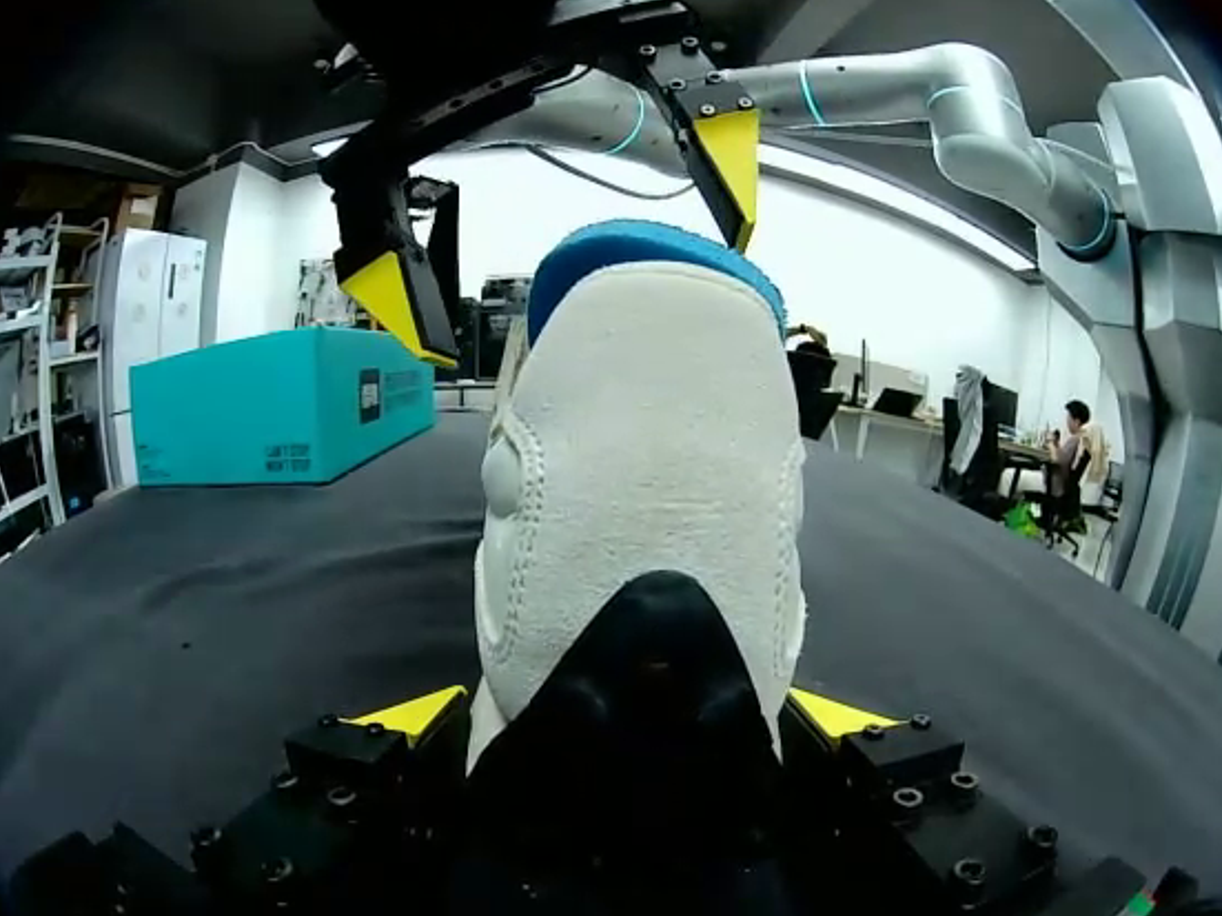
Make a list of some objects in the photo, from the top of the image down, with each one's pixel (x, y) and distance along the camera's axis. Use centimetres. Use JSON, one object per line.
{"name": "computer monitor", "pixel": [1003, 402], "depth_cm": 328.7}
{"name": "office chair", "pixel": [976, 489], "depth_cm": 221.2}

